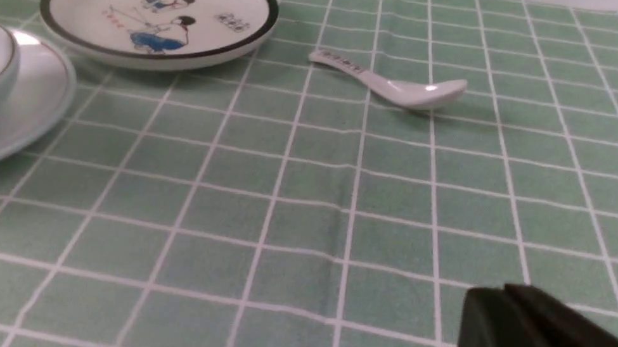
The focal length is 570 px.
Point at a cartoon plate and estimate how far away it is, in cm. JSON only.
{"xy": [152, 14], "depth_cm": 49.5}
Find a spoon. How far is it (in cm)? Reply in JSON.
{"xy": [414, 96], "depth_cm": 41.7}
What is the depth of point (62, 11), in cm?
46.6
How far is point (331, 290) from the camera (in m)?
0.295
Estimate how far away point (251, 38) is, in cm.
44.5
